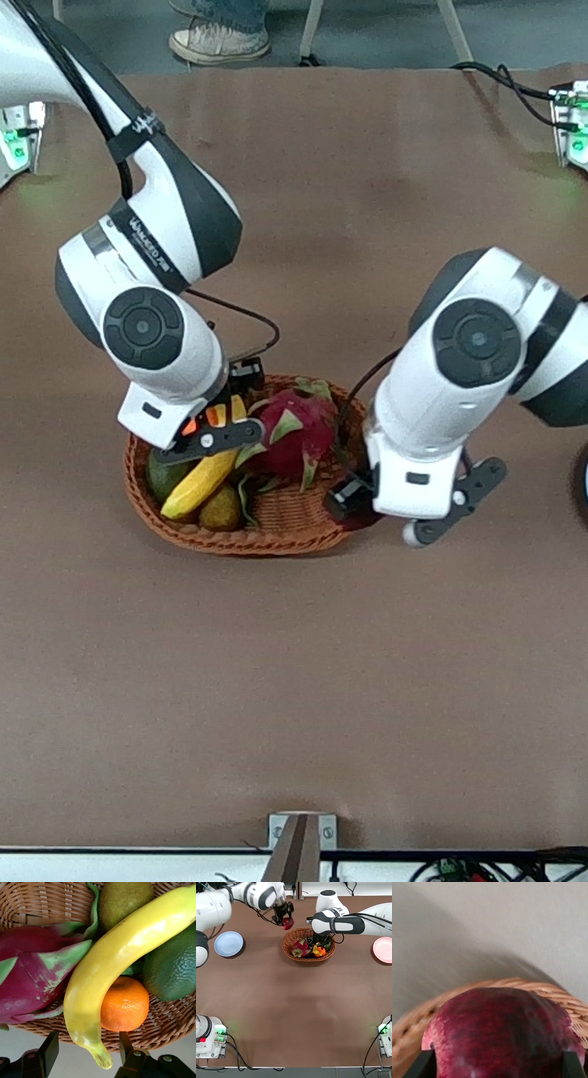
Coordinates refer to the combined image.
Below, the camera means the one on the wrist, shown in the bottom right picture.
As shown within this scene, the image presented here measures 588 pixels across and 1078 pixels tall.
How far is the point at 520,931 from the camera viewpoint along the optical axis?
30.7 cm

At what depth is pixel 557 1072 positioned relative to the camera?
15.6cm

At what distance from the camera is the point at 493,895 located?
0.295 m

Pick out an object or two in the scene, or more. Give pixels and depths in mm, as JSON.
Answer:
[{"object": "apple", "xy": [495, 1064], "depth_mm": 142}]

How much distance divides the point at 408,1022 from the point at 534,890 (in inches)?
6.52

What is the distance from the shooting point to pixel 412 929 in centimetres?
30.0

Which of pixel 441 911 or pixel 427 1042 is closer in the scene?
pixel 427 1042

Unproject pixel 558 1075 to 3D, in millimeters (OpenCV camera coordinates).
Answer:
(34, 48, 156)

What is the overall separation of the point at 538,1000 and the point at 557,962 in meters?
0.154

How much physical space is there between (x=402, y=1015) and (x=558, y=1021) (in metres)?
0.200

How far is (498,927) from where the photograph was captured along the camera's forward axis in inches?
11.98

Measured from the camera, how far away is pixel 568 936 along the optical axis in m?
0.312

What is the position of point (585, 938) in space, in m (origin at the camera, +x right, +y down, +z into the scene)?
(0.099, -0.042, 0.313)

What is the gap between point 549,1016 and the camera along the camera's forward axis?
167 mm

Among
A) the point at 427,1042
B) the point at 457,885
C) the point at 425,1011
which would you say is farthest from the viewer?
the point at 457,885

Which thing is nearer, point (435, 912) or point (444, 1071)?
point (444, 1071)

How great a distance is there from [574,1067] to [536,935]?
190 millimetres

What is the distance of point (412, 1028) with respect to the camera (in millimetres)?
262
